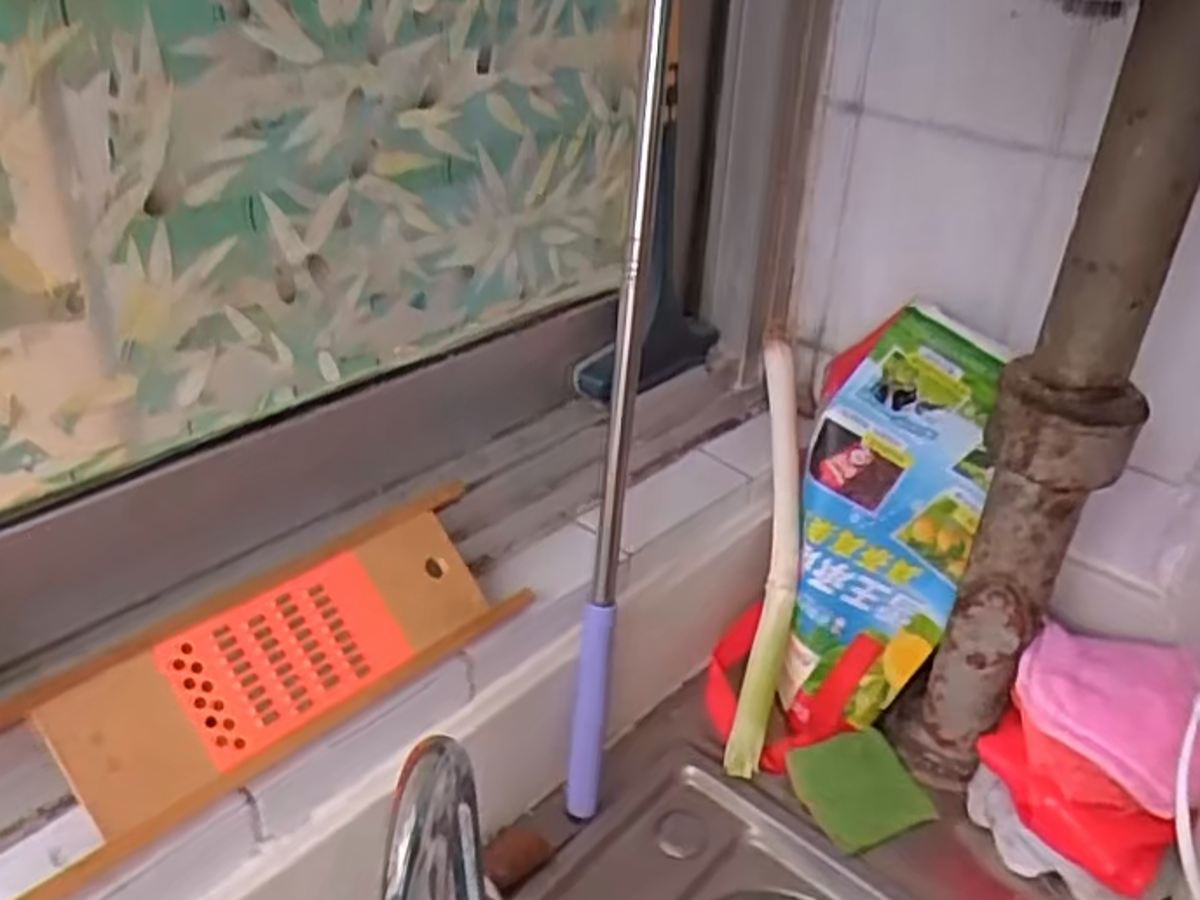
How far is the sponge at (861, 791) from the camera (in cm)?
74.9
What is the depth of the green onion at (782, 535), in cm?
79.9
